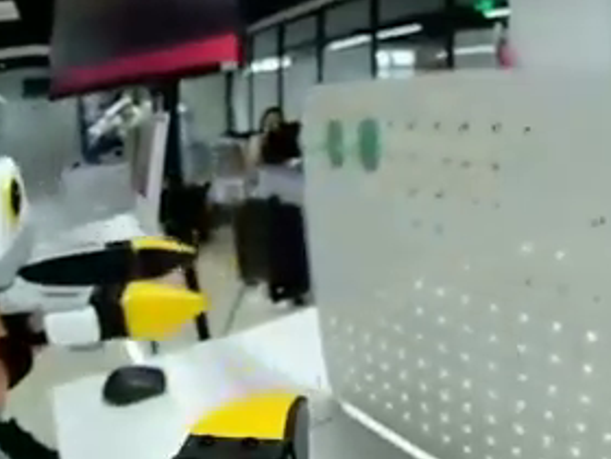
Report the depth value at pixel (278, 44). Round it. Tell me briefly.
The camera's distance to pixel (278, 44) comes out to 5.5 m.
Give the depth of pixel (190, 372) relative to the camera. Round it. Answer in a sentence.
Relative to the camera, pixel (190, 372) sits at a depth of 0.7 m.
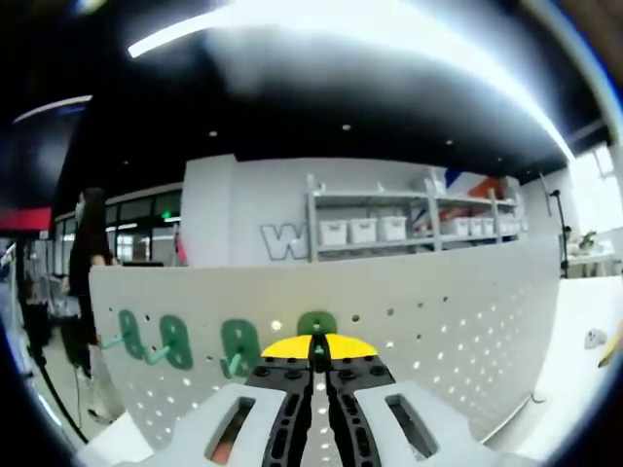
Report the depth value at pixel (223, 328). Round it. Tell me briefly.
The camera's distance to pixel (223, 328) comes out to 0.1 m.
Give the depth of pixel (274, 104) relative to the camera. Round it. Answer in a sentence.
Relative to the camera, pixel (274, 104) sits at a depth of 1.7 m.
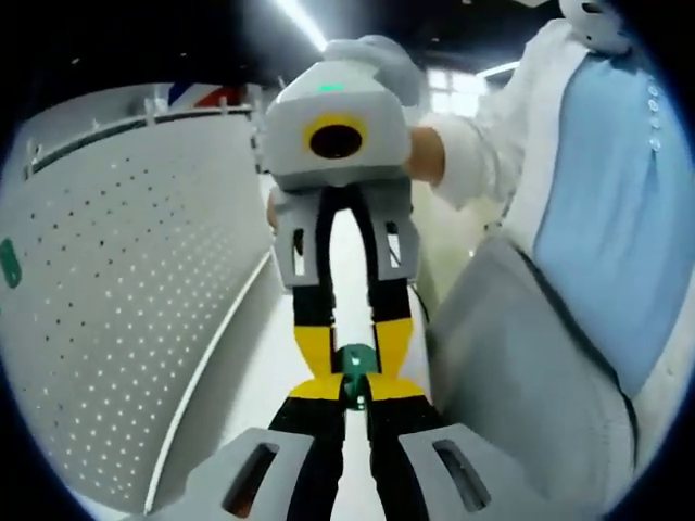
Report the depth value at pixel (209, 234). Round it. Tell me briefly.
The camera's distance to pixel (209, 234) comes out to 0.4 m.
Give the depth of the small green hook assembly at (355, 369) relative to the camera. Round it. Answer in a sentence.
Relative to the camera, the small green hook assembly at (355, 369) sits at a depth of 0.1 m.
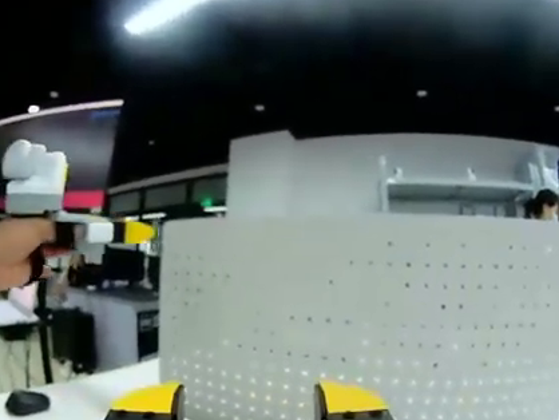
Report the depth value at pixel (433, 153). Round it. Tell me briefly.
The camera's distance to pixel (433, 153) comes out to 2.7 m.
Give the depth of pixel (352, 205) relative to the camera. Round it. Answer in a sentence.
Relative to the camera, pixel (352, 205) sits at a depth of 2.9 m.
